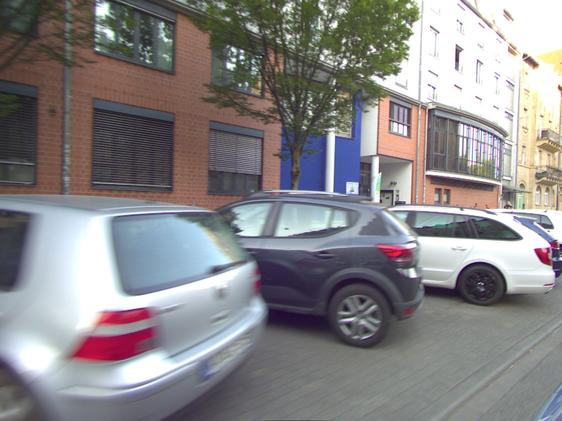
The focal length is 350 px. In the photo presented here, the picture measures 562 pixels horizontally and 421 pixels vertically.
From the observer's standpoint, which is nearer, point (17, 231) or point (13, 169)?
point (17, 231)

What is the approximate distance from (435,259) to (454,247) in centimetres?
35

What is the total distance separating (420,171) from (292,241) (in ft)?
64.4

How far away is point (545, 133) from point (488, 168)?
1545 cm

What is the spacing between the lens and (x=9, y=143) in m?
9.19

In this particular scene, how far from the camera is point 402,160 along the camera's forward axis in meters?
21.5

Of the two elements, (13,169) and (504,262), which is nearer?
(504,262)

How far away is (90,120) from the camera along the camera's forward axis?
10173mm

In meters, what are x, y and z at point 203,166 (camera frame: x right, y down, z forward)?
(-2.71, -1.48, 12.34)

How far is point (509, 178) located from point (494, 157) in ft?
25.5

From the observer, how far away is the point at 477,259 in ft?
17.3

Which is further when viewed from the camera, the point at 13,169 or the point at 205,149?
the point at 205,149

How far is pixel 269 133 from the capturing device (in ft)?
46.2

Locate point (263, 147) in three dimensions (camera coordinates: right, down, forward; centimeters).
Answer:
(-67, -240, 1391)

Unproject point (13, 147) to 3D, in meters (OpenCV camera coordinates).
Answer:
(-6.85, -1.54, 9.23)

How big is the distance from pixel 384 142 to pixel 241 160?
9186 millimetres

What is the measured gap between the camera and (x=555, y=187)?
127 feet

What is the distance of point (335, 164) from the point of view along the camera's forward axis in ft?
57.5

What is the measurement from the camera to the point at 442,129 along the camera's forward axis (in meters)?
21.8

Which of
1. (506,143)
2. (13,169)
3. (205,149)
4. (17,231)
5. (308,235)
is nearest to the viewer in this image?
(17,231)

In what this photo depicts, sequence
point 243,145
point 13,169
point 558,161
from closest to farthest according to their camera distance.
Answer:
point 13,169 < point 243,145 < point 558,161

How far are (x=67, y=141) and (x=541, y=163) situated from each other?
41626mm

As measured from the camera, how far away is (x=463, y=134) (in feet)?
75.4
